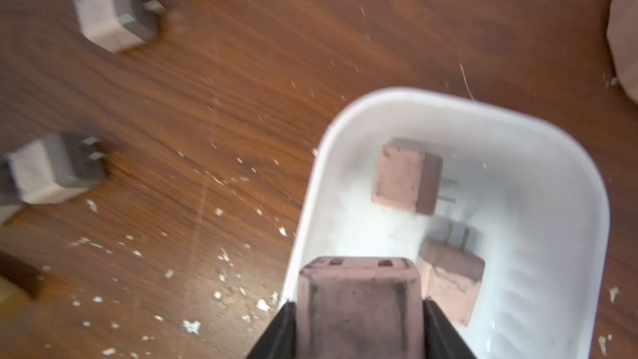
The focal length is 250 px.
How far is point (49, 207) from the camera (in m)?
0.224
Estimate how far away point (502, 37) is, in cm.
21.3
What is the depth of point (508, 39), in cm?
21.2
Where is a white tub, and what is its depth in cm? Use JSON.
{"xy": [524, 183], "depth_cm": 19.5}
